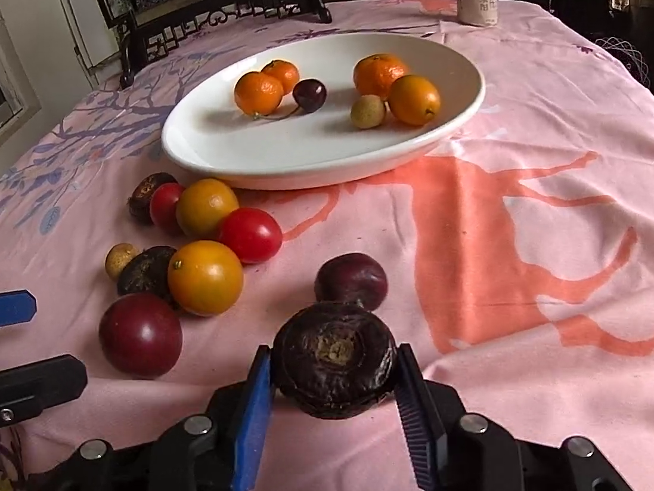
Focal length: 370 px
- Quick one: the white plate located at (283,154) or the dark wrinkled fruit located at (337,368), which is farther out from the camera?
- the white plate
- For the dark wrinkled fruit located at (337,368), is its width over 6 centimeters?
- no
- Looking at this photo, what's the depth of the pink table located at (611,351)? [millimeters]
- 117 millimeters
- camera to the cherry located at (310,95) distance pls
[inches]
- 10.5 inches
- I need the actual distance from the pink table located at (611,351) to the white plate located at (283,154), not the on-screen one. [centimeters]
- 22.8 centimeters
